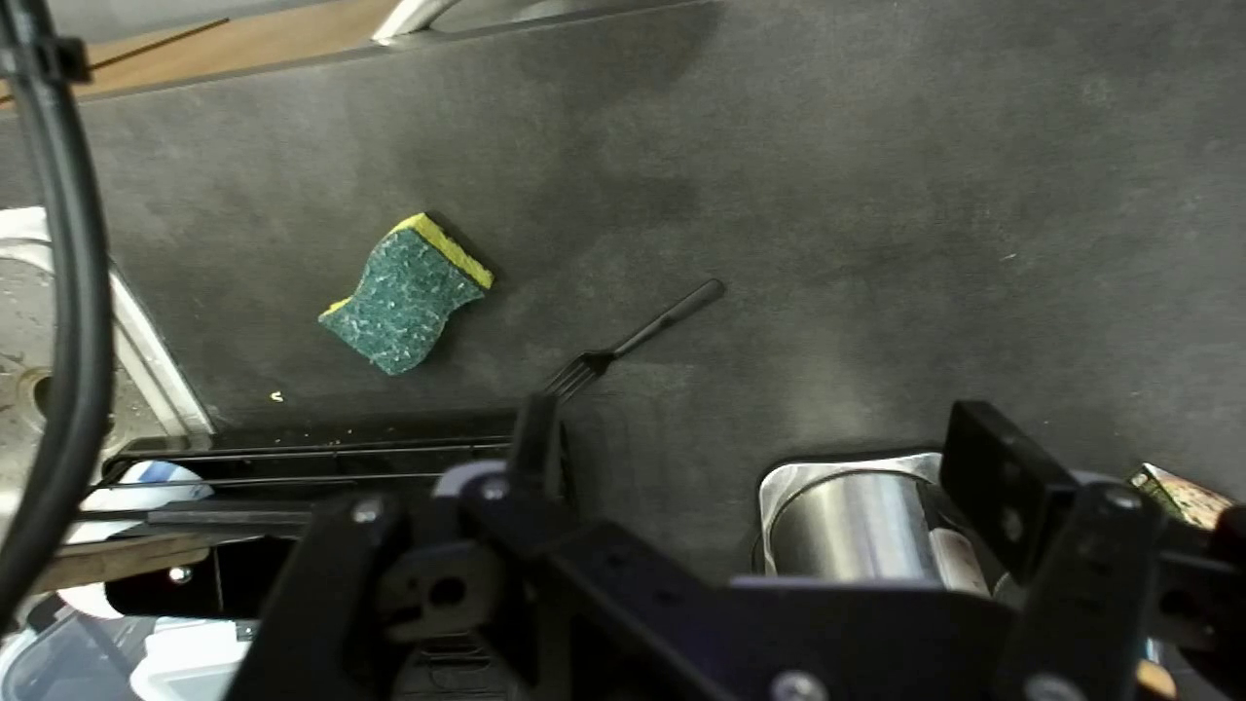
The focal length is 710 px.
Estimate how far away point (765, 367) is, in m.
0.54
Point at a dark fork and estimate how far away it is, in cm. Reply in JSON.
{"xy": [586, 368], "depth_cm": 54.7}
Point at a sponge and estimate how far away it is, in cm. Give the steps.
Position in the image: (421, 278)
Endpoints: (367, 263), (441, 330)
Apparent size = √((441 − 367)² + (330 − 263)²) = 100 px
Actual size ≈ 6.8 cm
Depth = focal length × actual size / apparent size = 710 × 6.8 / 100 = 48.3 cm
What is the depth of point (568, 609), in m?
0.09
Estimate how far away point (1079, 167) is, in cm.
44.5
